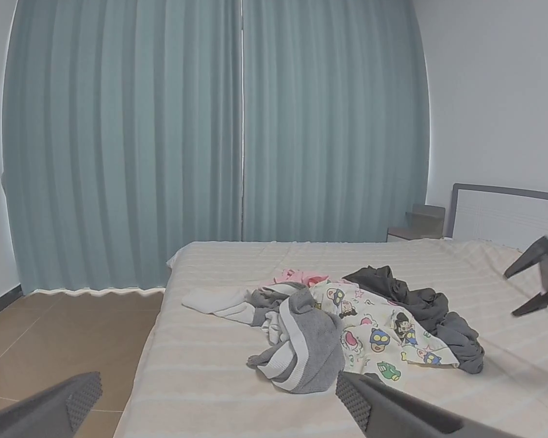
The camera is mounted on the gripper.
Question: Find the depth of the spot at (228,393).
1. 1.8 feet
2. 1.1 feet
Answer: 2

Question: Find the depth of the spot at (372,132).
1. 6.3 feet
2. 4.0 feet
Answer: 1

Question: Find the depth of the spot at (51,60).
1. 3.7 feet
2. 12.5 feet
3. 8.3 feet
4. 5.5 feet
Answer: 1

Question: Find the depth of the spot at (240,159).
1. 5.3 feet
2. 19.0 feet
3. 10.0 feet
Answer: 1

Question: Find the depth of the spot at (355,88).
1. 6.0 feet
2. 1.6 feet
3. 3.1 feet
4. 11.6 feet
Answer: 1

Question: Find the depth of the spot at (134,307).
1. 8.4 feet
2. 4.5 feet
Answer: 2

Question: distance from camera to the spot at (26,244)?
1. 4.0 feet
2. 1.9 feet
Answer: 1

